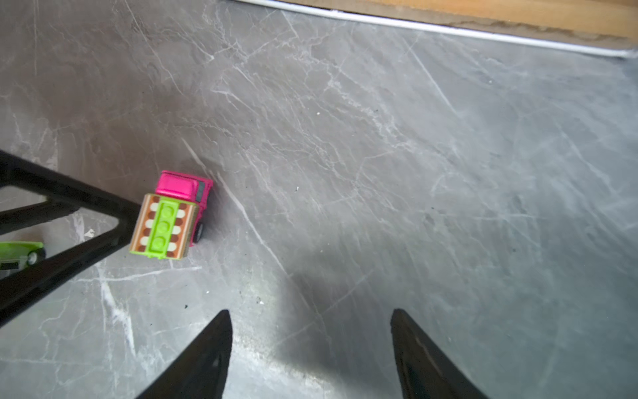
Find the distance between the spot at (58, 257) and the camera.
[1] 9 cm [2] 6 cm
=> [1]
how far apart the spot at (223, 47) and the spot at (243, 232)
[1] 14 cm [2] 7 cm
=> [1]
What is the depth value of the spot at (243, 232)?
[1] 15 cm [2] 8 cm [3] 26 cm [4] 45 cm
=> [1]
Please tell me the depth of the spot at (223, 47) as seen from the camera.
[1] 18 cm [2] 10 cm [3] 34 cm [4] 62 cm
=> [1]
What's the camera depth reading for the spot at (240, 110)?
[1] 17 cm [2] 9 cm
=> [1]
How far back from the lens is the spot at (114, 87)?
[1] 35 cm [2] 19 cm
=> [2]
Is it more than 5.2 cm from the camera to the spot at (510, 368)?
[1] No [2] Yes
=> [2]
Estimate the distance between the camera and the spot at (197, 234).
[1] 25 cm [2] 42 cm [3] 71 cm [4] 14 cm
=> [4]
